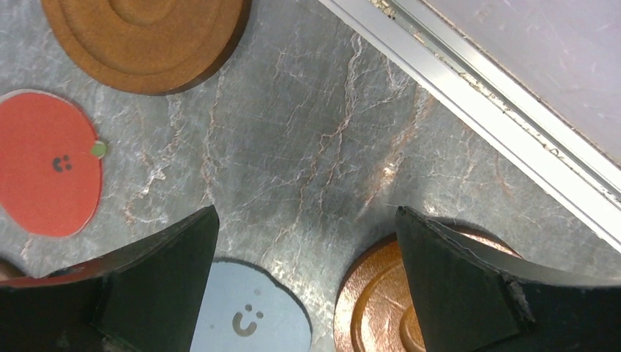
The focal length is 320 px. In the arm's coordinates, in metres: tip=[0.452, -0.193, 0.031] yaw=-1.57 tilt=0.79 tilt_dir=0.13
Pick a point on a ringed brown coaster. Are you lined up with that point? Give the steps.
Ringed brown coaster: pixel (149, 45)
Where the gripper would land if lowered vertically: (310, 204)
Offset right in the picture: about -0.081 m
Offset up in the picture: about 0.081 m
Picture right, in the arm's axes = (cos(yaw), sin(yaw)) = (cos(-1.57), sin(-1.57)) = (0.001, -1.000)
Picture up, in the arm's axes = (-sin(yaw), cos(yaw)) = (1.000, 0.001)
Move = offset right * picture right + offset up * picture up = -0.081 * (0.001, -1.000) + 0.081 * (1.000, 0.001) = (0.081, 0.081) m
Goal = tip + move = (0.452, -0.193) + (0.081, 0.081) = (0.533, -0.112) m
Length of the move = sqrt(0.081^2 + 0.081^2) = 0.115 m
Lined up (within 0.02 m)? 0.115 >= 0.02, so no
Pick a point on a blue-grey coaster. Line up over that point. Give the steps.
Blue-grey coaster: pixel (253, 317)
Where the gripper would land if lowered vertically: (310, 204)
Offset right in the picture: about -0.034 m
Offset up in the picture: about -0.067 m
Picture right, in the arm's axes = (cos(yaw), sin(yaw)) = (cos(-1.57), sin(-1.57)) = (0.001, -1.000)
Picture up, in the arm's axes = (-sin(yaw), cos(yaw)) = (1.000, 0.001)
Move = offset right * picture right + offset up * picture up = -0.034 * (0.001, -1.000) + (-0.067) * (1.000, 0.001) = (-0.067, 0.034) m
Goal = tip + move = (0.452, -0.193) + (-0.067, 0.034) = (0.385, -0.159) m
Length of the move = sqrt((-0.067)^2 + 0.034^2) = 0.075 m
Lined up to begin with (within 0.02 m)? 0.075 >= 0.02, so no
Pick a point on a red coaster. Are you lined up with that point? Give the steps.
Red coaster: pixel (50, 168)
Where the gripper would land if lowered vertically: (310, 204)
Offset right in the picture: about -0.155 m
Offset up in the picture: about 0.018 m
Picture right, in the arm's axes = (cos(yaw), sin(yaw)) = (cos(-1.57), sin(-1.57)) = (0.001, -1.000)
Picture up, in the arm's axes = (-sin(yaw), cos(yaw)) = (1.000, 0.001)
Move = offset right * picture right + offset up * picture up = -0.155 * (0.001, -1.000) + 0.018 * (1.000, 0.001) = (0.018, 0.155) m
Goal = tip + move = (0.452, -0.193) + (0.018, 0.155) = (0.470, -0.038) m
Length of the move = sqrt(0.018^2 + 0.155^2) = 0.156 m
Lined up (within 0.02 m)? 0.156 >= 0.02, so no
